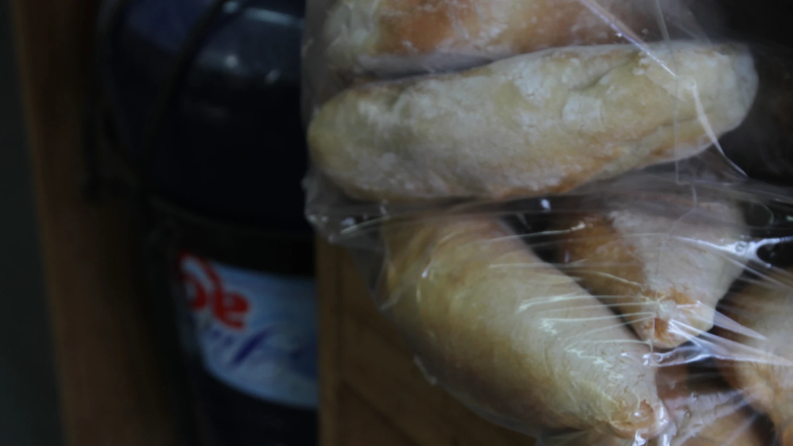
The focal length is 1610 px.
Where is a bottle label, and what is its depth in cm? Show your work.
Pixel: (255, 330)
Edge pixels: (187, 254), (316, 402)
Size in the image = sqrt((316 - 187)^2 + (402 - 254)^2) = 196 px
Actual size ≈ 10.7 cm
Distance = focal length * actual size / size in the image = 1610 * 10.7 / 196 = 87.9 cm
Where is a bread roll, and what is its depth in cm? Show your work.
Pixel: (532, 121)
Edge pixels: (314, 155), (754, 86)
Size in the image = sqrt((754 - 314)^2 + (155 - 86)^2) = 445 px
Actual size ≈ 15.1 cm
Distance = focal length * actual size / size in the image = 1610 * 15.1 / 445 = 54.6 cm
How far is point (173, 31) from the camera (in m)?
0.813
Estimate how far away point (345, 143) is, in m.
0.584
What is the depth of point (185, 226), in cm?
85.4
